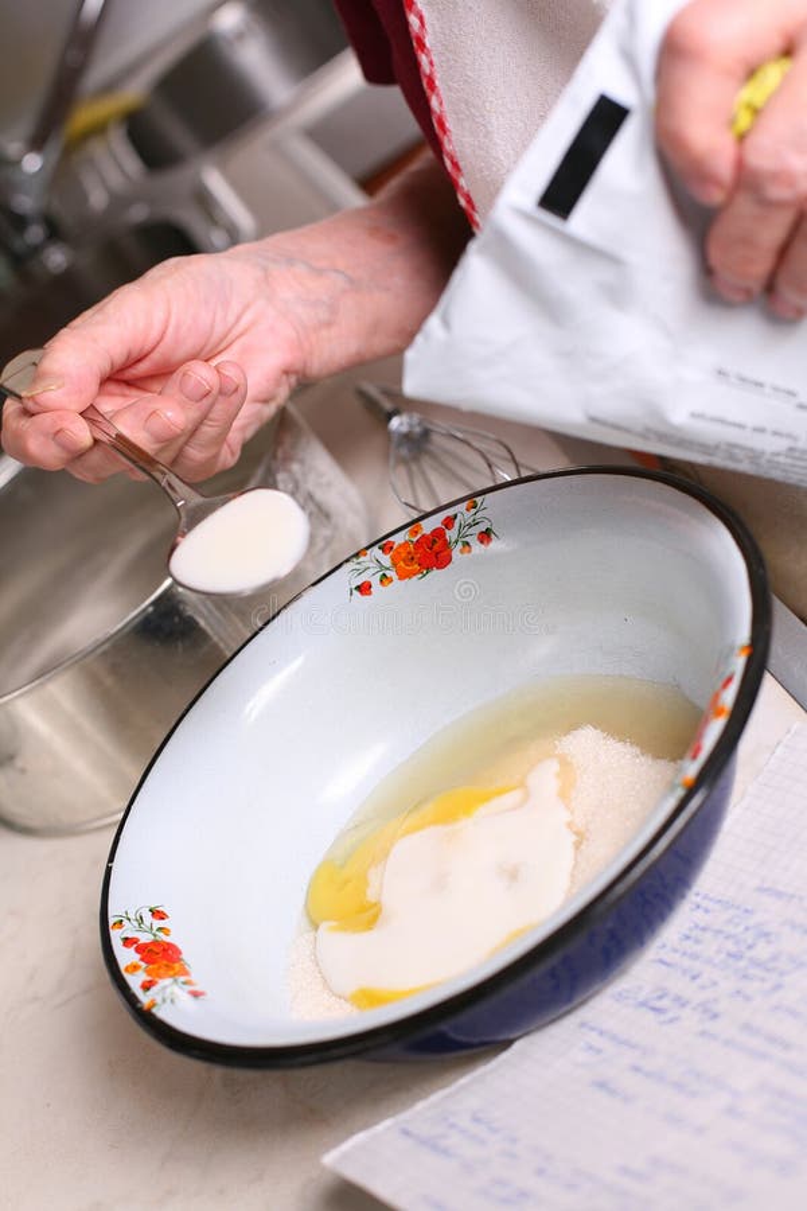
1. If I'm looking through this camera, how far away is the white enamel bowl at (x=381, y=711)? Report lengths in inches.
27.4
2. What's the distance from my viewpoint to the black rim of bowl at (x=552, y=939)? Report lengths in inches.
19.9
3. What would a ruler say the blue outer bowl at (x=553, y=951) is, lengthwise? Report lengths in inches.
8.7
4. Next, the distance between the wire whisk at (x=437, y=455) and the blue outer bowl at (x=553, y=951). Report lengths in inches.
14.6
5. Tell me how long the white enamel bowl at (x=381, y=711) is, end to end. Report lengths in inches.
11.0
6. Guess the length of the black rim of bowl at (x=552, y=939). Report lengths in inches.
8.5
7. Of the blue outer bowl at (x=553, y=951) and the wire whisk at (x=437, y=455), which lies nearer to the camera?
blue outer bowl
